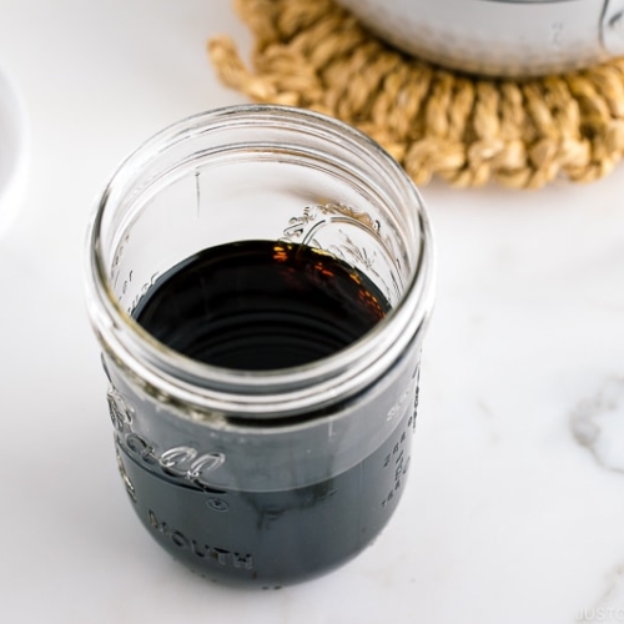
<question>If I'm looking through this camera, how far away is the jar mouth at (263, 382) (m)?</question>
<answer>approx. 0.474 meters</answer>
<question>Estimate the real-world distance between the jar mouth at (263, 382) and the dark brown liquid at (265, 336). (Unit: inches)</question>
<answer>approx. 2.5 inches</answer>
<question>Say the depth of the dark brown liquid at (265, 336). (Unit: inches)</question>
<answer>approx. 21.2 inches</answer>
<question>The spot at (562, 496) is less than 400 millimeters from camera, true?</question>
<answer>nope</answer>
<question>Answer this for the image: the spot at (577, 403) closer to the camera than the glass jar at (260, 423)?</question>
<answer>nope</answer>
